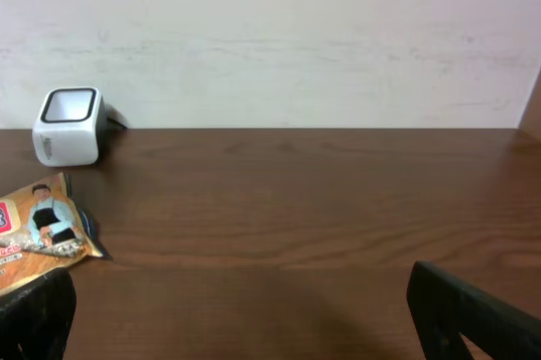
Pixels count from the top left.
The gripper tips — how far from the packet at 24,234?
10.9 inches.
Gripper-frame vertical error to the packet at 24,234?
Down: 3.9 inches.
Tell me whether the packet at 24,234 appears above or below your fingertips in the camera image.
Above.
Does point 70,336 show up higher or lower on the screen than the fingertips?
Lower.
